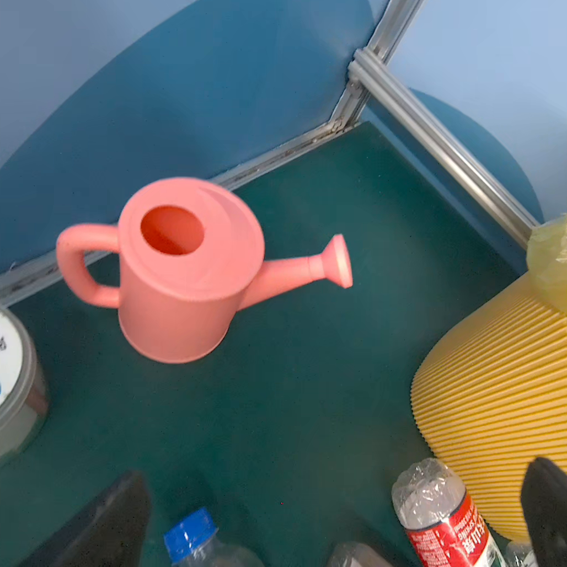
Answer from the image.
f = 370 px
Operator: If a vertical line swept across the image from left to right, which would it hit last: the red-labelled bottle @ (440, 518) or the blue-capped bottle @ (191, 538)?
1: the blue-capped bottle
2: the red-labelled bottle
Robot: 2
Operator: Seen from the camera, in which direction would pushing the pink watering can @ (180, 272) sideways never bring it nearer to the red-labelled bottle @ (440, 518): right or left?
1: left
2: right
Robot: 1
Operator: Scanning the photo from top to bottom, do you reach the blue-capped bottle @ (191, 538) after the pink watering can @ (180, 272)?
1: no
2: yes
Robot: 2
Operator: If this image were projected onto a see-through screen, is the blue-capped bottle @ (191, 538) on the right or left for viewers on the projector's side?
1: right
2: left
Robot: 2
